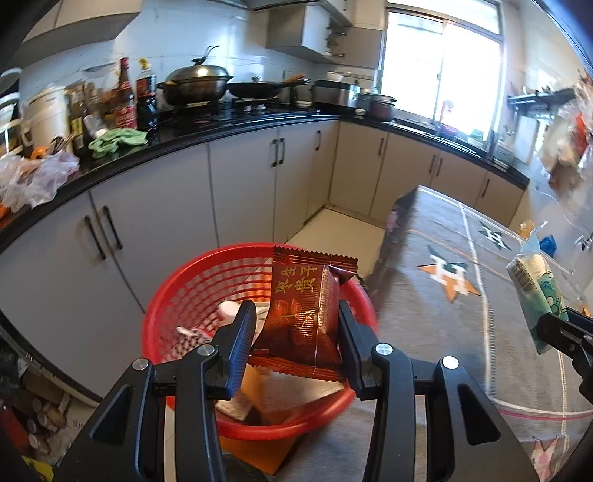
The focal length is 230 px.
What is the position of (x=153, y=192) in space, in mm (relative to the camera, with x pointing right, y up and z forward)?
(-385, 147, 521)

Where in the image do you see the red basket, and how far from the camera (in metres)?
(185, 297), 0.224 metres

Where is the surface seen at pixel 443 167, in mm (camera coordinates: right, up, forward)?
(980, 519, 1208)

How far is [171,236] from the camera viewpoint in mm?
638

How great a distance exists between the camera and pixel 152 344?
14.9 centimetres

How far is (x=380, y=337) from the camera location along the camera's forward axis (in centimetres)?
18.0

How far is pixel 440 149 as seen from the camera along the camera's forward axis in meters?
1.164

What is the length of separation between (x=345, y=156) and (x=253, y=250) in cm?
150.8

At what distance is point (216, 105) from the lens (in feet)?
2.565

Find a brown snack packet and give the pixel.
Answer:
(304, 315)

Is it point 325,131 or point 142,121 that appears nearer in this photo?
point 142,121

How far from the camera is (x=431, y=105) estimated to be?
1.444m

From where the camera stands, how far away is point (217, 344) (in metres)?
0.083

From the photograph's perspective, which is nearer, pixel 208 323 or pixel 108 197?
pixel 208 323

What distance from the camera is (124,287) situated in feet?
1.720

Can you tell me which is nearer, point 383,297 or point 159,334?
point 159,334

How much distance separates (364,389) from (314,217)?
5.546 feet

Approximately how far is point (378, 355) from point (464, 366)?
6.77 inches

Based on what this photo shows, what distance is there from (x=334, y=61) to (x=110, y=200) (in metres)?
2.033
